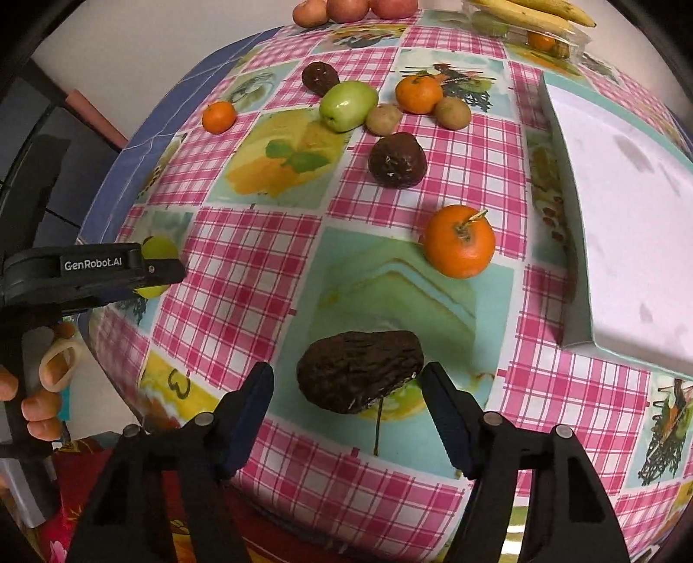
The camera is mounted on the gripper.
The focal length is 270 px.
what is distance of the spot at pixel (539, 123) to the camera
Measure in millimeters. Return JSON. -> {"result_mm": 138}
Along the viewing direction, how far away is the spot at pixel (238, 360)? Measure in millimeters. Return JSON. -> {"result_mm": 149}
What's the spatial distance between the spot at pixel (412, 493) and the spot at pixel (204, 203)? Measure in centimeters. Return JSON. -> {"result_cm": 25.7}
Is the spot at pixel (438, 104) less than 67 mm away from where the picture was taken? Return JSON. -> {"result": false}
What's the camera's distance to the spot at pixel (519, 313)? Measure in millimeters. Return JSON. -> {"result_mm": 117}
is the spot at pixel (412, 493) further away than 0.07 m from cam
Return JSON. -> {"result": true}
